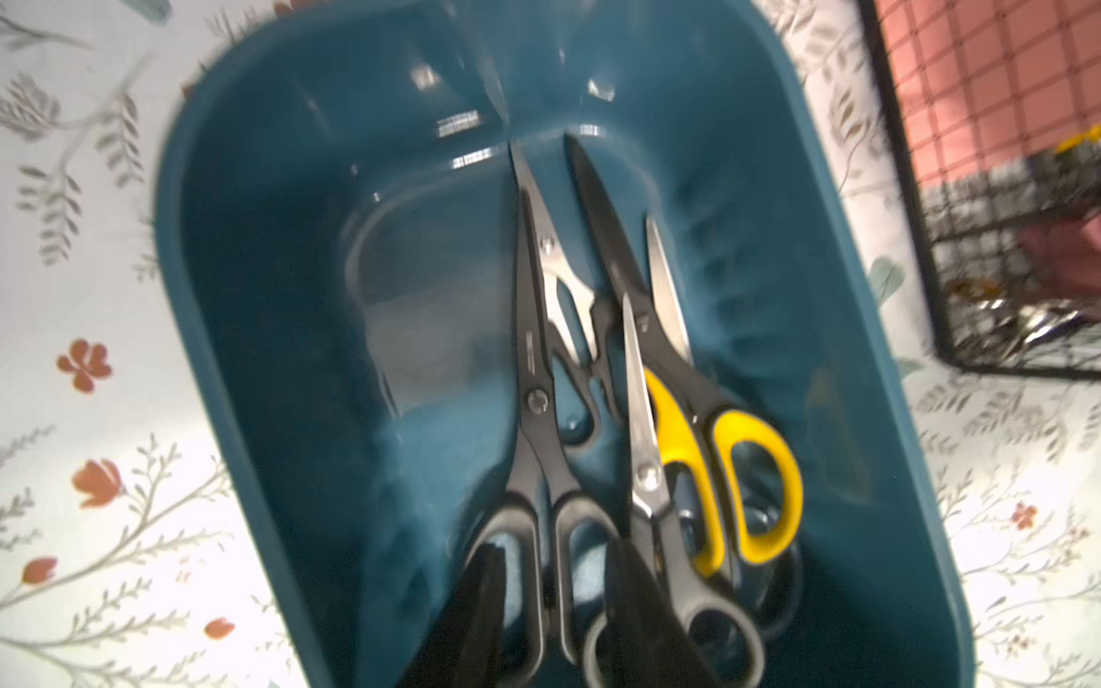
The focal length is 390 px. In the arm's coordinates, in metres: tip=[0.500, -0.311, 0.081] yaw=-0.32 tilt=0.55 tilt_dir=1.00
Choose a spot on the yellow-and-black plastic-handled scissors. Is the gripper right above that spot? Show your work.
Yellow-and-black plastic-handled scissors: at (705, 423)
Going straight down, the gripper lands at: (534, 509)
Offset right in the image ≈ 0.061 m
Offset up in the image ≈ 0.026 m
Image right, in the arm's axes = (cos(yaw), sin(yaw)) = (cos(-0.32), sin(-0.32)) = (0.949, -0.315)
Image up, in the arm's axes = (-sin(yaw), cos(yaw)) = (0.315, 0.949)
Move = offset right × image right + offset up × image up = 0.061 × (0.949, -0.315) + 0.026 × (0.315, 0.949) = (0.066, 0.005) m
Target = tip + move = (0.500, -0.311) + (0.066, 0.005) = (0.566, -0.306) m
Length of the move = √(0.066² + 0.005²) = 0.066 m
Lined up (within 0.02 m)? 0.066 ≥ 0.02, so no
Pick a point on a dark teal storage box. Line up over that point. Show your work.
Dark teal storage box: at (338, 190)
Going straight down, the gripper lands at: (534, 509)
Offset right in the image ≈ -0.069 m
Offset up in the image ≈ 0.104 m
Image right, in the arm's axes = (cos(yaw), sin(yaw)) = (cos(-0.32), sin(-0.32)) = (0.949, -0.315)
Image up, in the arm's axes = (-sin(yaw), cos(yaw)) = (0.315, 0.949)
Move = offset right × image right + offset up × image up = -0.069 × (0.949, -0.315) + 0.104 × (0.315, 0.949) = (-0.033, 0.120) m
Target = tip + move = (0.500, -0.311) + (-0.033, 0.120) = (0.467, -0.191) m
Length of the move = √((-0.033)² + 0.120²) = 0.124 m
Lined up before the move (within 0.02 m)? 0.124 ≥ 0.02, so no
